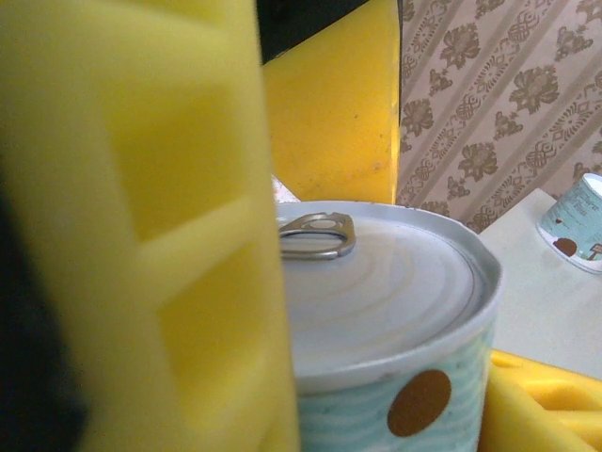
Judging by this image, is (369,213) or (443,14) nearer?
(369,213)

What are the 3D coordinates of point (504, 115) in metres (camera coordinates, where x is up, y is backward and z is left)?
(0.181, -0.597, -0.330)

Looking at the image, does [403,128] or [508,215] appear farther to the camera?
[403,128]

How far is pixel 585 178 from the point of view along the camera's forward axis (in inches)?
13.26

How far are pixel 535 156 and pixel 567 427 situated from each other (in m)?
0.636

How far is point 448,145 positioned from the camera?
67.2 cm

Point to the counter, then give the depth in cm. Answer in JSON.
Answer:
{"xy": [541, 301], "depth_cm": 27.4}

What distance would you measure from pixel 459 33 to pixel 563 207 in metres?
0.405

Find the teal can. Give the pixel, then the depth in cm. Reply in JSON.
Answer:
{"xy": [576, 221], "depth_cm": 33.2}

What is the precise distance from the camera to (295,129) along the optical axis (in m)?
0.103

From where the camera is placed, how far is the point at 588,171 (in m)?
0.539

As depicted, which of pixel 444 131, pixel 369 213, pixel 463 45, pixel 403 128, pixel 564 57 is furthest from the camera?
pixel 403 128

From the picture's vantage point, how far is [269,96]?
10.3cm

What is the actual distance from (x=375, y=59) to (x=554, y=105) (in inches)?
23.54

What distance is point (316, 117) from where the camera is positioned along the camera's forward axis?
0.327 ft

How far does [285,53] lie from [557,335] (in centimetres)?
26.5

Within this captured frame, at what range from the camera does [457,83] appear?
24.97 inches

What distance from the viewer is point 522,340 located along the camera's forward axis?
233mm

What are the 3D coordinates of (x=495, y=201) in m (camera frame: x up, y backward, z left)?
(0.042, -0.640, -0.336)
